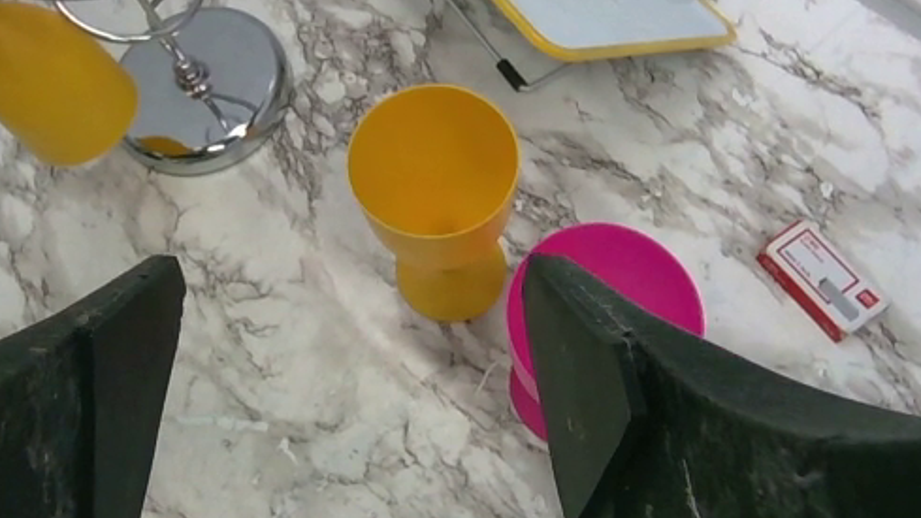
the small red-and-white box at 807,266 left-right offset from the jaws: 27.2 centimetres to the right
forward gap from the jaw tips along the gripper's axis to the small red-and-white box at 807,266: 16.4 centimetres
